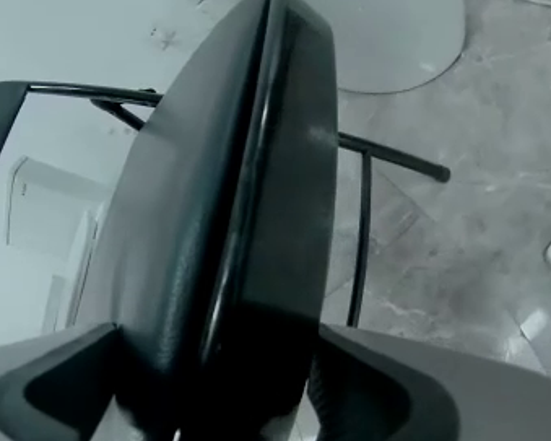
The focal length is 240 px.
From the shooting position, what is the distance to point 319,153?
4.45 inches

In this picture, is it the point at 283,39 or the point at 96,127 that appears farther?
the point at 96,127

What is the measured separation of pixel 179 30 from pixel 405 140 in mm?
802

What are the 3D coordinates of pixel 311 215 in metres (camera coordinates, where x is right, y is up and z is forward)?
(0.015, 0.002, 0.107)

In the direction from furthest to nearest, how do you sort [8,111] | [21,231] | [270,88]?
[21,231] > [8,111] > [270,88]

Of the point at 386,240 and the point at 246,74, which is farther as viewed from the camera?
the point at 386,240

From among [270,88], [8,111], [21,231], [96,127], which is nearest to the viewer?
[270,88]

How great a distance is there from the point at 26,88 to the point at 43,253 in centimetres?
72.7

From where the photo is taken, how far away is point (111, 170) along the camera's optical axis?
3.002ft

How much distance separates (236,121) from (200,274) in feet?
0.20

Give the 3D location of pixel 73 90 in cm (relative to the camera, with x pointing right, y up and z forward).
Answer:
(-30.3, 20.9, 26.9)

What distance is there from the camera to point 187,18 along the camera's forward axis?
673mm

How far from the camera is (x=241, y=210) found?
0.09 meters

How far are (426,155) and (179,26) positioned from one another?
853 mm

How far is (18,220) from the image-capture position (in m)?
0.54

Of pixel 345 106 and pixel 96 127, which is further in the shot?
pixel 96 127

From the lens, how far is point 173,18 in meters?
0.65

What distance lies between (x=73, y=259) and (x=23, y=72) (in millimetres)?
754

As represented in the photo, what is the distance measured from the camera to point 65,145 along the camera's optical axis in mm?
752

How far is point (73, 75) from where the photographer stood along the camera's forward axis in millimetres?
614

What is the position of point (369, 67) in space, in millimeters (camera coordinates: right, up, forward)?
(206, 302, 461)

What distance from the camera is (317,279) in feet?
0.36

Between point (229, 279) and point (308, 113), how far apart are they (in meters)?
0.08
